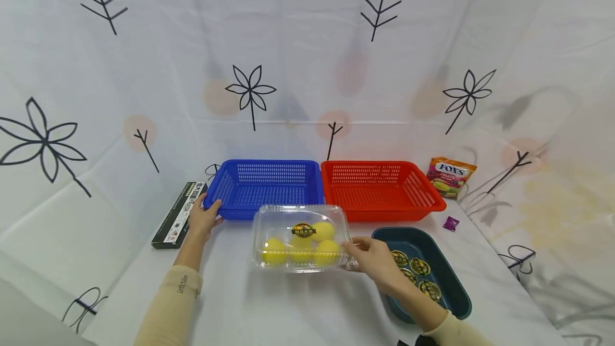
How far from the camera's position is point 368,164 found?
2.741 ft

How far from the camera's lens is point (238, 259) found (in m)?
0.593

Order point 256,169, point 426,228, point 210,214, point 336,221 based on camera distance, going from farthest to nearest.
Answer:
point 256,169
point 426,228
point 210,214
point 336,221

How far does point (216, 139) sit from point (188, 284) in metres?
0.505

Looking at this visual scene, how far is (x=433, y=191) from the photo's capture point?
0.681 m

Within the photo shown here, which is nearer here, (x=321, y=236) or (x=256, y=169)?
(x=321, y=236)

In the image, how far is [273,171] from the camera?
0.853 meters

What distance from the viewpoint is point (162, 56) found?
579 millimetres

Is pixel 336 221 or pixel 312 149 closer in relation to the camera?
pixel 336 221

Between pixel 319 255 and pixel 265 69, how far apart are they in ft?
1.760

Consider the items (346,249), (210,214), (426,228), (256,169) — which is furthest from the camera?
(256,169)

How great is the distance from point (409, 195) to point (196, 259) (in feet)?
2.270

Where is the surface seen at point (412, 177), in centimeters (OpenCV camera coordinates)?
(39.8, 1.7, 79.7)

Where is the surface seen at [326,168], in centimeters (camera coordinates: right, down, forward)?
(9.5, -1.5, 79.4)

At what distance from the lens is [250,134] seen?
0.753m

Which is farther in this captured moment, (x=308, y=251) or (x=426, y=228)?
(x=426, y=228)

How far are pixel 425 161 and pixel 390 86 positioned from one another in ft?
1.131

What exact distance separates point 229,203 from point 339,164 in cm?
41.8

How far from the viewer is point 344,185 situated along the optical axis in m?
0.852

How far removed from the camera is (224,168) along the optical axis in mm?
789

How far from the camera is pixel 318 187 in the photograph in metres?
0.713

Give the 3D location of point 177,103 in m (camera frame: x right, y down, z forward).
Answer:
(-0.363, -0.230, 0.668)

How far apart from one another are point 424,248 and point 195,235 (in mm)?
579
